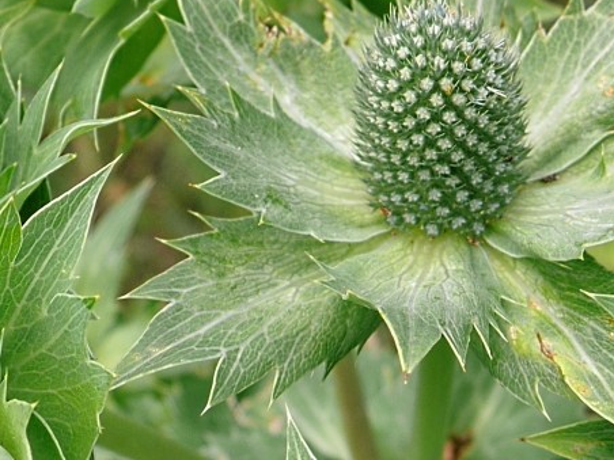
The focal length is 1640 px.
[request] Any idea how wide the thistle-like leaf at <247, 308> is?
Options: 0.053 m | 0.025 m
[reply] 0.025 m
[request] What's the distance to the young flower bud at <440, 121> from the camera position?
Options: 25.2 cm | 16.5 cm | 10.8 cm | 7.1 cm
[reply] 25.2 cm
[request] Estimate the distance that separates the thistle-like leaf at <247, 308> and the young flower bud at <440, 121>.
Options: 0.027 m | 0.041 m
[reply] 0.041 m
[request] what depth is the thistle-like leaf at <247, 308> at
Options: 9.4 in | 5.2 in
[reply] 9.4 in
